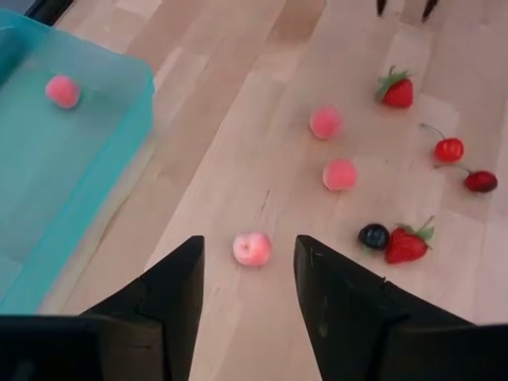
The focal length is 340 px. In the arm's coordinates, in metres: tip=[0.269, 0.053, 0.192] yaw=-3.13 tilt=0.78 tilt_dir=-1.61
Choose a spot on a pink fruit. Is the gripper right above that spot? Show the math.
Pink fruit: at (251, 249)
Spot straight below the gripper: (214, 315)
Error right in the image: about 0.030 m
Error up in the image: about 0.051 m
Image right, in the arm's axes = (cos(yaw), sin(yaw)) = (cos(-3.13), sin(-3.13)) = (-1.000, -0.012)
Image up, in the arm's axes = (-sin(yaw), cos(yaw)) = (0.012, -1.000)
Move = error right * image right + error up * image up = 0.030 * (-1.000, -0.012) + 0.051 * (0.012, -1.000) = (-0.029, -0.051) m
Goal = tip + move = (0.269, 0.053) + (-0.029, -0.051) = (0.240, 0.002) m
Distance to move = sqrt((-0.029)^2 + (-0.051)^2) = 0.059 m
Lined up (within 0.02 m)? 0.059 >= 0.02, so no
